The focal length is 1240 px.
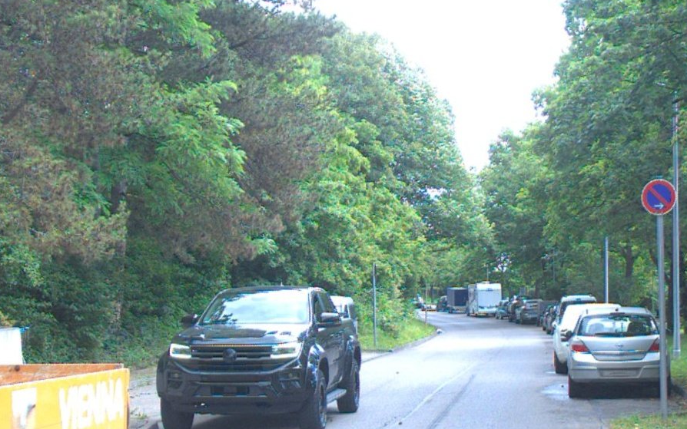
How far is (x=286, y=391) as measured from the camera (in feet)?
49.3

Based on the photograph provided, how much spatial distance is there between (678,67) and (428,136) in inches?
2259

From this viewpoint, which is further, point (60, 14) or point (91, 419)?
point (60, 14)

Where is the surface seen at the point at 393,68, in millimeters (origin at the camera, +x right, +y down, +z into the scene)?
(3195, -8822, 79589)

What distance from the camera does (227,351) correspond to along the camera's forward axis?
49.7ft

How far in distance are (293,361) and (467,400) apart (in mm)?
5924

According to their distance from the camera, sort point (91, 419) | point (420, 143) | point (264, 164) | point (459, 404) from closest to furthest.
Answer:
point (91, 419)
point (459, 404)
point (264, 164)
point (420, 143)

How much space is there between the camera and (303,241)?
43.7m

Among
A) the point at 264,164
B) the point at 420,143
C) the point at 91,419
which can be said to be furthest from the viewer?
the point at 420,143

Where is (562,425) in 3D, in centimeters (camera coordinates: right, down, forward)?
(282, 259, 1583)

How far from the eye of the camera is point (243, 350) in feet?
49.1

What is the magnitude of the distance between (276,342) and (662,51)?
8.94 meters

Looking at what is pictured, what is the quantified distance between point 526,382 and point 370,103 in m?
51.7

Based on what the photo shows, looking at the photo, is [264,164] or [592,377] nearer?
[592,377]

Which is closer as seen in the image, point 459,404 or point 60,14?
point 60,14

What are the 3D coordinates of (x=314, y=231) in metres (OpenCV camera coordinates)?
(-1.05, 0.60, 44.75)

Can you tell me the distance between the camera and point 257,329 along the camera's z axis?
15660mm

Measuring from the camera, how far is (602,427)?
1548cm

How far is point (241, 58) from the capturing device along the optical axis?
32.2 m

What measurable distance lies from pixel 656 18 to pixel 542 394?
640cm

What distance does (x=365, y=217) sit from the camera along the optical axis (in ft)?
150

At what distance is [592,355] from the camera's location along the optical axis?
67.0 feet

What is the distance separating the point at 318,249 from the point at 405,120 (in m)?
35.3
